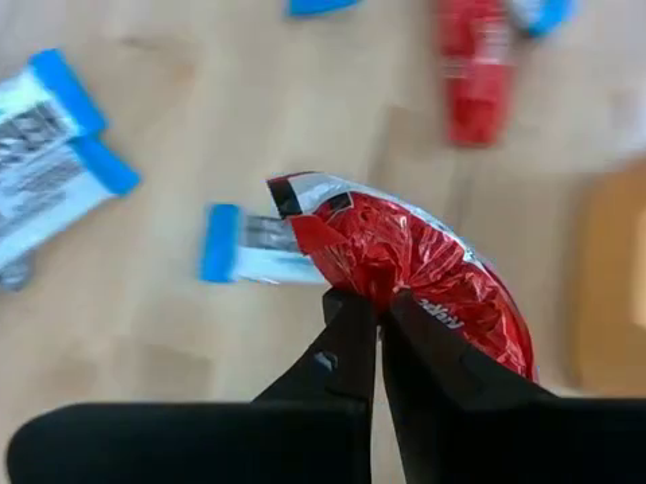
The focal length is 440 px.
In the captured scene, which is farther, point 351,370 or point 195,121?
point 195,121

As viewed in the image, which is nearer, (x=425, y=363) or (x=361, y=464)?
(x=361, y=464)

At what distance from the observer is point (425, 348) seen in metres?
0.08

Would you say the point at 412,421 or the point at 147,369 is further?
the point at 147,369

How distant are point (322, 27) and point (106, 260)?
142 mm

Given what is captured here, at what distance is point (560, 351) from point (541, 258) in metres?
0.05

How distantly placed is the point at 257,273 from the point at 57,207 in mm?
80

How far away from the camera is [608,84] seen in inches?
8.87

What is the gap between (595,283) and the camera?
192 millimetres

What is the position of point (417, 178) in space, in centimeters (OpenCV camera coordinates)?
(4.5, -3.0, 20.6)

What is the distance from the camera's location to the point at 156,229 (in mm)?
189

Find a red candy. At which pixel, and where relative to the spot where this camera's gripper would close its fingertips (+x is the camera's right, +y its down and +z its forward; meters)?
[407,269], offset (0.005, -0.011, 0.001)

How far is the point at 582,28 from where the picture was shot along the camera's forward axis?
22.5 centimetres

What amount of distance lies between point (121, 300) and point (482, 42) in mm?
197

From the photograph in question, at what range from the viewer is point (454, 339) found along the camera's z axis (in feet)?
0.26

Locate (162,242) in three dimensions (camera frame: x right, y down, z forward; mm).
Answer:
(-68, 0, 189)

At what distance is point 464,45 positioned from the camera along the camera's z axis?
20.1cm

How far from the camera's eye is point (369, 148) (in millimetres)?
204
